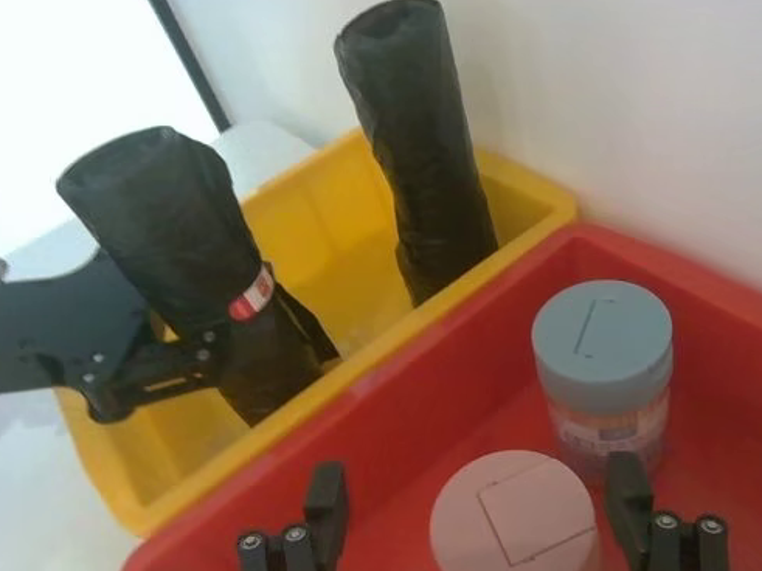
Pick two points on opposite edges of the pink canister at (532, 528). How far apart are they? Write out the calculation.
Actual size ≈ 4.9 cm
Edge pixels: (430, 528), (596, 528)
Size in the image = 596 − 430 = 166 px
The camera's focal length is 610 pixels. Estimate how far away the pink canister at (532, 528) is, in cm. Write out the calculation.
Depth = focal length × actual size ÷ size in the image = 610 × 4.9 ÷ 166 = 18.0 cm
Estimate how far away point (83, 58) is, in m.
0.678
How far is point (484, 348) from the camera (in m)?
0.274
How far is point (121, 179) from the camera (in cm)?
20.2
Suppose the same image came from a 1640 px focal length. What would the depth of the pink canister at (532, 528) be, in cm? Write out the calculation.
Depth = focal length × actual size ÷ size in the image = 1640 × 4.9 ÷ 166 = 48.4 cm
